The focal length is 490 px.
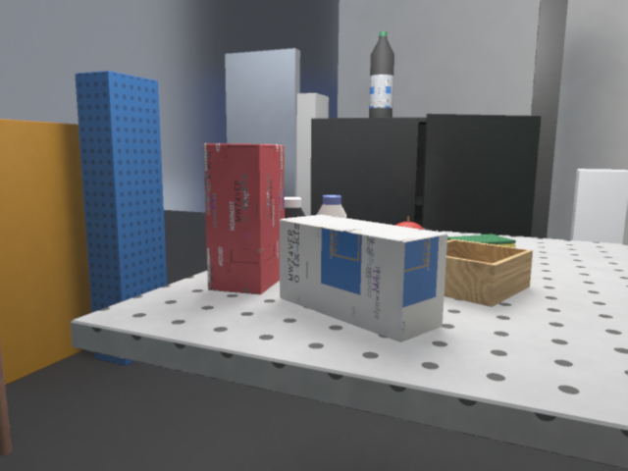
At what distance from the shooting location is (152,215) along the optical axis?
6.040ft

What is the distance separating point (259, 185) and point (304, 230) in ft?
0.271

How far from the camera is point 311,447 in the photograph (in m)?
1.293

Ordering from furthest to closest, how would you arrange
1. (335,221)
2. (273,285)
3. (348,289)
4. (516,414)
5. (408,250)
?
(273,285)
(335,221)
(348,289)
(408,250)
(516,414)

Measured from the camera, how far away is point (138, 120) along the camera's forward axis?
174.0 centimetres

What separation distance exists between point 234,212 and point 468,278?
0.283 metres

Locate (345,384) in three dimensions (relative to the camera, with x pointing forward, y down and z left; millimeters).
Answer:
(382, 116, -25)

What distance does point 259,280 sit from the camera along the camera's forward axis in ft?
1.912

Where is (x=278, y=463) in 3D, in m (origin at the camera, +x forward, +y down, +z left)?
(1.227, 0.573, 0.090)

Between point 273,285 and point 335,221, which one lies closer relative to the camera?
point 335,221

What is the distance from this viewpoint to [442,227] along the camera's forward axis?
162.1 cm

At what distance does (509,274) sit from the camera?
0.575 meters

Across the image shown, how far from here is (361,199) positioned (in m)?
1.808

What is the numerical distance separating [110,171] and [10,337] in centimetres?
64.0

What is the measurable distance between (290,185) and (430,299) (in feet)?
8.001

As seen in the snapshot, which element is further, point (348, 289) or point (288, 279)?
point (288, 279)

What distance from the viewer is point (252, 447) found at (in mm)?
1291
